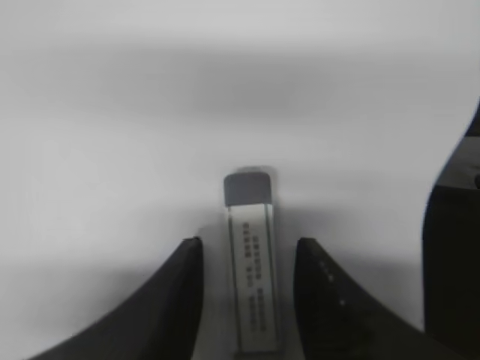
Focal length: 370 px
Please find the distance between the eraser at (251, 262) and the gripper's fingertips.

Roughly 0.2 centimeters

